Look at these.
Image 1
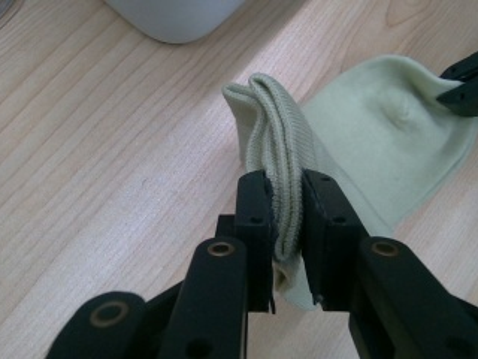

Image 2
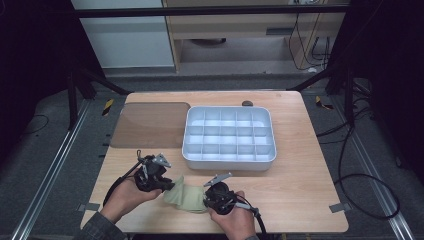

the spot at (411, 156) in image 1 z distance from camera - 6.7 in
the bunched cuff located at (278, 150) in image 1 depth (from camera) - 3.8 in
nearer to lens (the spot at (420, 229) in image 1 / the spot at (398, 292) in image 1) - The spot at (398, 292) in image 1
